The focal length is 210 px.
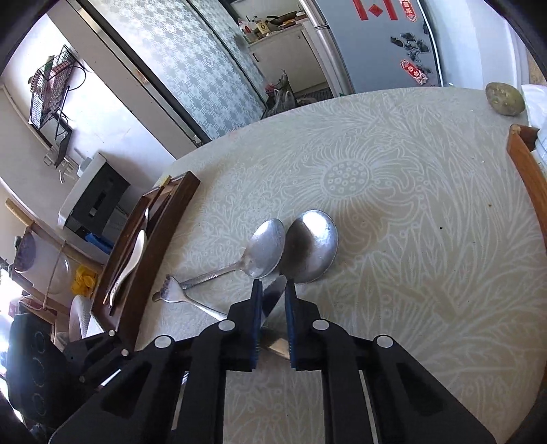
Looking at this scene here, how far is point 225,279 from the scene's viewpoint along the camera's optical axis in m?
0.179

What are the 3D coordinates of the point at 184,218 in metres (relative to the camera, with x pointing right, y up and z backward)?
(-0.125, 0.016, -0.278)

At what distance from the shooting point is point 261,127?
32.6 cm

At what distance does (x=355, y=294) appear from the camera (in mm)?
120

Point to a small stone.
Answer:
[505, 99]

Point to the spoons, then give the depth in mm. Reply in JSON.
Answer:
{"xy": [308, 249], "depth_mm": 134}

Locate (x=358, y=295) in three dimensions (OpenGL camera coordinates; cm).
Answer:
(5.3, -4.0, -11.9)

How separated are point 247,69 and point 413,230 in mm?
1872

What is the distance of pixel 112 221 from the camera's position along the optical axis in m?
0.942

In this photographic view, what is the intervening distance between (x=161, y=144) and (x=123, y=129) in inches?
7.33

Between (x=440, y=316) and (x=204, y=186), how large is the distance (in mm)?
319

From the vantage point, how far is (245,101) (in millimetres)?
1303

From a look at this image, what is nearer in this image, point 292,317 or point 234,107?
point 292,317

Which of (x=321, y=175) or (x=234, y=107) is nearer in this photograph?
(x=321, y=175)

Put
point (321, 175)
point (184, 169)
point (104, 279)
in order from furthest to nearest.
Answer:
point (184, 169), point (104, 279), point (321, 175)

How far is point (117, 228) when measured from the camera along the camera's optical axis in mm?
967

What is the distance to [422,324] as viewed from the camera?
0.289 ft

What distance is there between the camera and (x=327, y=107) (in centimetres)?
26.6

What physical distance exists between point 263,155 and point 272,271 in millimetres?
171
